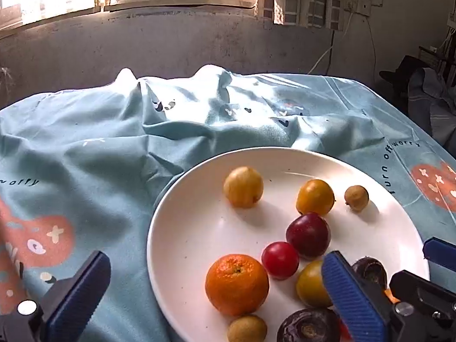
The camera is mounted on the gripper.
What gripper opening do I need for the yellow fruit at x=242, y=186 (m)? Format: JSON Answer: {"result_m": 0.039}
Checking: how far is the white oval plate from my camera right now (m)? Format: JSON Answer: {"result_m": 0.241}
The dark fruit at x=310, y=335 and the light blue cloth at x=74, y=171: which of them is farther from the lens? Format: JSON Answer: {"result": "light blue cloth"}
